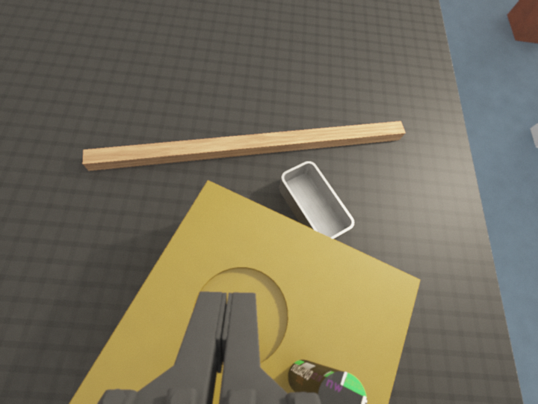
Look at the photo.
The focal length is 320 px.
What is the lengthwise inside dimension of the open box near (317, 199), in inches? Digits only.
2.4
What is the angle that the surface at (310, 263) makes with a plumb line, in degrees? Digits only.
90
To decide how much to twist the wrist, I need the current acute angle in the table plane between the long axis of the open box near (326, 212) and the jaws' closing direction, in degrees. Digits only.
59
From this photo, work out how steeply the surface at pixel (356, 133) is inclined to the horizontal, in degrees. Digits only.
2
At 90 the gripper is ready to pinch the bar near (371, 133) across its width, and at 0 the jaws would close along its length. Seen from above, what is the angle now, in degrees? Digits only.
11
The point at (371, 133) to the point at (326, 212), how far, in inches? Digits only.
3.4
